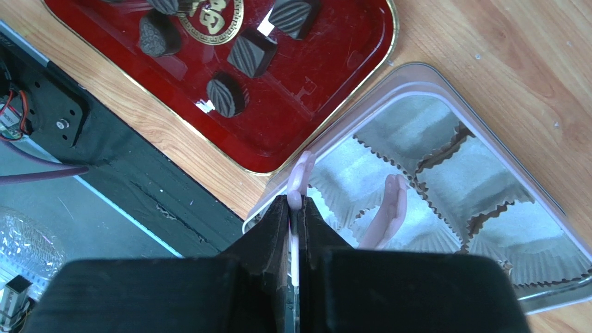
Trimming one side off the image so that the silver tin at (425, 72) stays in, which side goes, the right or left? Left.
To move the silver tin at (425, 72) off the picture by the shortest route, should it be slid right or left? Right.
